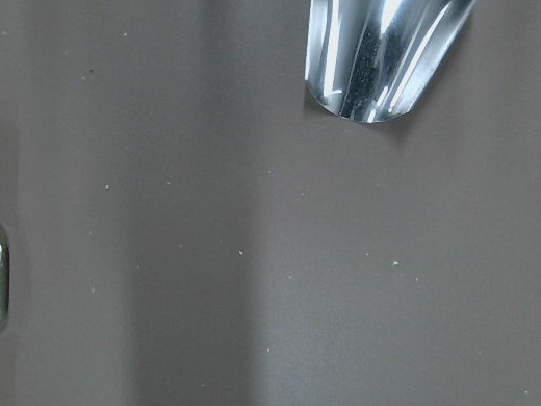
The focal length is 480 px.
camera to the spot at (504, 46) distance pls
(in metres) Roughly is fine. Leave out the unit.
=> 0.31
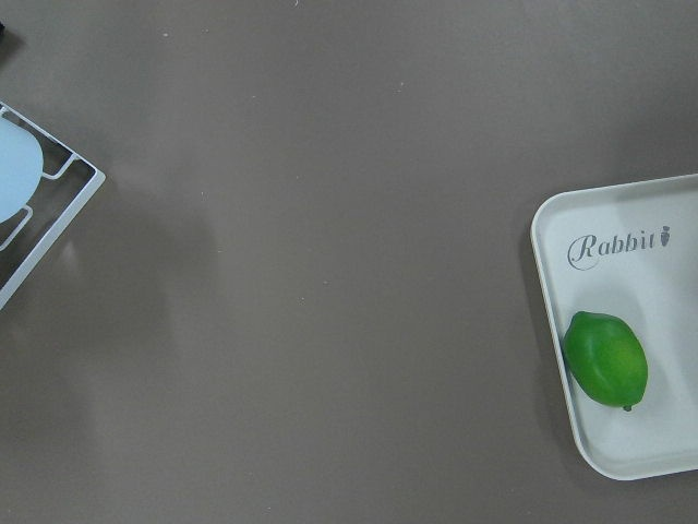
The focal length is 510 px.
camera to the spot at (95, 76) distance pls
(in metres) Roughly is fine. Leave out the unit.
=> 0.44
